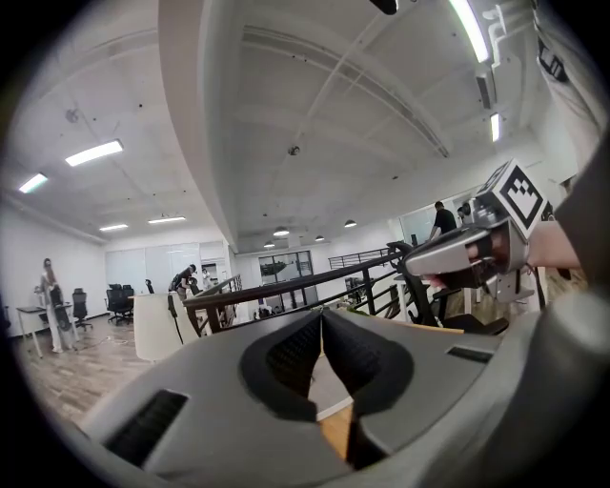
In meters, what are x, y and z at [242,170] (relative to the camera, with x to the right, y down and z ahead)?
(-1.662, -1.623, 2.942)

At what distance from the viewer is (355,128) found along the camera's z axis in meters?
2.47

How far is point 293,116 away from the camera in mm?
1993

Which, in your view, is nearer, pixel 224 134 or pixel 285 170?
pixel 224 134

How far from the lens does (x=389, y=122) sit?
2324 mm

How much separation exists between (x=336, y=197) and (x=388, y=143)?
272.2cm

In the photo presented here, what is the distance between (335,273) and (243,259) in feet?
19.24

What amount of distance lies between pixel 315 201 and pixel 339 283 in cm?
464.7

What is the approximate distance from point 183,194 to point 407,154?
263.84 inches

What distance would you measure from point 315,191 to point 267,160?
2071 mm

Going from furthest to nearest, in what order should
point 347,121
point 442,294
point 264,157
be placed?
1. point 264,157
2. point 347,121
3. point 442,294

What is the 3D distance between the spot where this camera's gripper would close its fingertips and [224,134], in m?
3.01

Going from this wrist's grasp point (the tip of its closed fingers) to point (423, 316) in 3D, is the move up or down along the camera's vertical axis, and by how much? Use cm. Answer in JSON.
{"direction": "down", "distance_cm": 36.3}

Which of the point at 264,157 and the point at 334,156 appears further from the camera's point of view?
the point at 334,156

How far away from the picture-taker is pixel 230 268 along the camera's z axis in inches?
183.48

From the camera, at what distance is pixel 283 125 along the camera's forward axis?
211.7cm

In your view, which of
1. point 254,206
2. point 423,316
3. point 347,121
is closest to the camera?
point 423,316

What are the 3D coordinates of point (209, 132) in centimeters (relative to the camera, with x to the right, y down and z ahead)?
(-89.9, -92.6, 89.3)

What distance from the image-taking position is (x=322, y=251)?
6.93 m

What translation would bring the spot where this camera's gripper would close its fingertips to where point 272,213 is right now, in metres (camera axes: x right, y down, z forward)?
(-1.643, -1.104, 5.292)

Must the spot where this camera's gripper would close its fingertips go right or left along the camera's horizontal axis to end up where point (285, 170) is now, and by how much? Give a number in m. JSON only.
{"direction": "left", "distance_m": 0.732}

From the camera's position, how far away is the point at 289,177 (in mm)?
3696

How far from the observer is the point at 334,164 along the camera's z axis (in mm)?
3540

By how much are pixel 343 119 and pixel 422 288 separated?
3.01 m

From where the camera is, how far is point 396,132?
2.60 m

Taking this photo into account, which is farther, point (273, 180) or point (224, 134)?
point (273, 180)

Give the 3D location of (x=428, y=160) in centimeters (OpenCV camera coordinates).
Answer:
(387.0, -270.2, 374.8)
